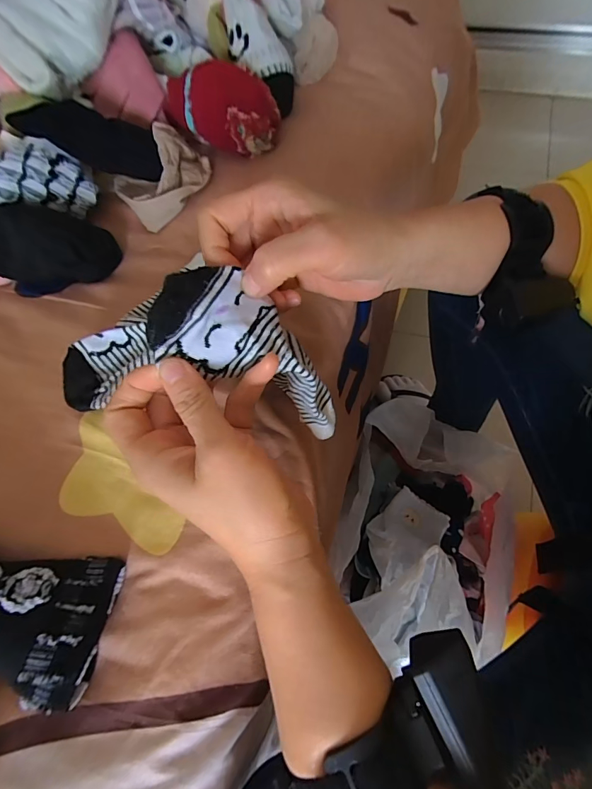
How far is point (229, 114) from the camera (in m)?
0.346
